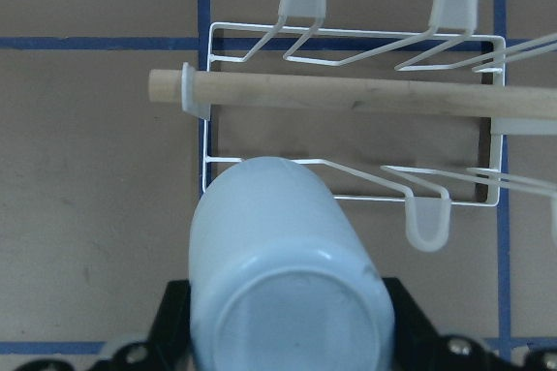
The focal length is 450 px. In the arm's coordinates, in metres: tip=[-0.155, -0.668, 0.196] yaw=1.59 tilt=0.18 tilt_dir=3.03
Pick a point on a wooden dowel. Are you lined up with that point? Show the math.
Wooden dowel: at (370, 95)
Where the gripper would land: (282, 300)
Error right in the image ≈ 0.039 m
Error up in the image ≈ 0.075 m
Image right, in the arm's axes = (cos(yaw), sin(yaw)) = (cos(1.59), sin(1.59)) = (-0.019, 1.000)
Image up, in the arm's axes = (-sin(yaw), cos(yaw)) = (-1.000, -0.019)
Move = error right · image right + error up · image up = 0.039 · (-0.019, 1.000) + 0.075 · (-1.000, -0.019) = (-0.076, 0.038) m
Goal = tip + move = (-0.155, -0.668) + (-0.076, 0.038) = (-0.231, -0.630) m
Length of the move = √((-0.076)² + 0.038²) = 0.085 m
Lined up (within 0.02 m)? 0.085 ≥ 0.02, so no
